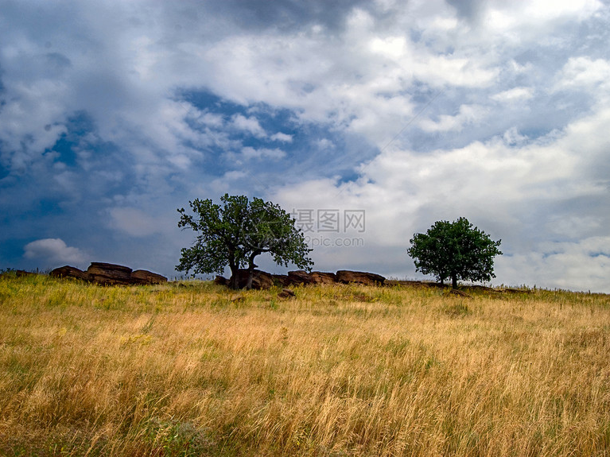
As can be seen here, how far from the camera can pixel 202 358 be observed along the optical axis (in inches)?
313

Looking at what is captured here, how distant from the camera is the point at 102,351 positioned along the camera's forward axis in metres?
7.59

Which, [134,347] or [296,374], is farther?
[134,347]

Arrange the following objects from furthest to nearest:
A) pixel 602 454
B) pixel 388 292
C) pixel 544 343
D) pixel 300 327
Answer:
pixel 388 292
pixel 300 327
pixel 544 343
pixel 602 454

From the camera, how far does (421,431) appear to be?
487cm

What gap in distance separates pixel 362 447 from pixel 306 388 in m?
1.71

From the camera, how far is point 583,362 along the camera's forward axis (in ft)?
30.6

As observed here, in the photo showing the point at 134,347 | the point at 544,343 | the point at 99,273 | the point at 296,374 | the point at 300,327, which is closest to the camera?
the point at 296,374

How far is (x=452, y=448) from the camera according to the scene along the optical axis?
4871 mm

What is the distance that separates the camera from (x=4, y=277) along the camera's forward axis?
29155 millimetres

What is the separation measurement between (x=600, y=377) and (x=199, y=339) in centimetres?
927

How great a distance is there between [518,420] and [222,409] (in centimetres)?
426

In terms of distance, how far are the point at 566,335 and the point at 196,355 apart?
12291 mm

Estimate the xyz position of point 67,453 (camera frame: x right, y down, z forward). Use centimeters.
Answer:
(-253, 241, 397)

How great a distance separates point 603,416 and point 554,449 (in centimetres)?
222

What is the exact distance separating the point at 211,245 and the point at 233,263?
274 centimetres

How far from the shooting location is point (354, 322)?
1505 centimetres

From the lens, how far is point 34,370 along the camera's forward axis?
22.0ft

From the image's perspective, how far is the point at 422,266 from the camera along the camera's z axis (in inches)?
1492

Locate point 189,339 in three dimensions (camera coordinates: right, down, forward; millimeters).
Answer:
(-3107, 3007, 10025)

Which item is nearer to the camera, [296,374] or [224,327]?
[296,374]

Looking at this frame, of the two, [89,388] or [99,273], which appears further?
[99,273]

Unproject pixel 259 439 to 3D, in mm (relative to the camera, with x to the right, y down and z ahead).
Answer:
(-564, 2631, 4622)
